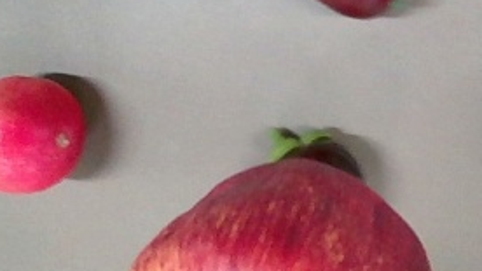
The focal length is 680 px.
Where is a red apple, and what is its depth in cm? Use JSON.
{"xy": [21, 126], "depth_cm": 41.5}
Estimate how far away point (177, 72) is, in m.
0.445
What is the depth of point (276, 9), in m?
0.421
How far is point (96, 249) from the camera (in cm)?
49.1
